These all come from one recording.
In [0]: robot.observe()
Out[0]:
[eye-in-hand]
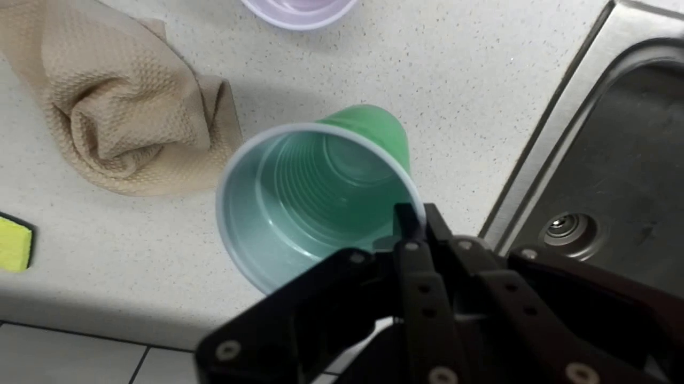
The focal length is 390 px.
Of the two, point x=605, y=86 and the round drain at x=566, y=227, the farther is the round drain at x=566, y=227.
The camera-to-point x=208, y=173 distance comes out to 42.3 cm.
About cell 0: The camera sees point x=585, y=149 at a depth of 41.1 cm.
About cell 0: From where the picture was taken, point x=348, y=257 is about 12.0 cm away.
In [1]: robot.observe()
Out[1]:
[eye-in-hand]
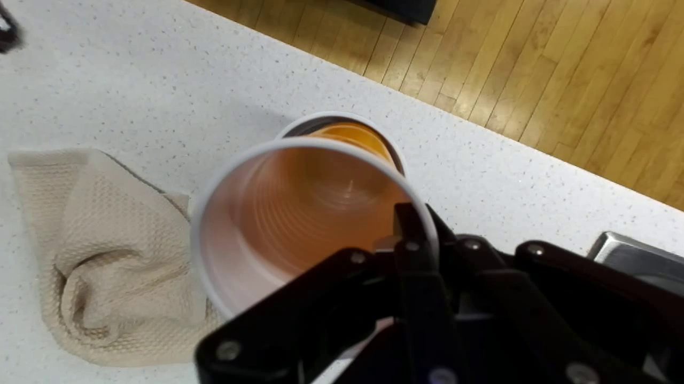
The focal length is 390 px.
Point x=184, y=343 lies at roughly 38.8 cm from the camera.
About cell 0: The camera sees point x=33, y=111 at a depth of 40.5 cm.
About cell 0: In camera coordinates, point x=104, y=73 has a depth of 32.6 cm.
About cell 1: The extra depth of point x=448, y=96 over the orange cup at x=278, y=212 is 92.7 cm.
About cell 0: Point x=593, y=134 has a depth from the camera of 40.1 cm.
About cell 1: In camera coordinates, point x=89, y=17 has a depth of 33.8 cm.
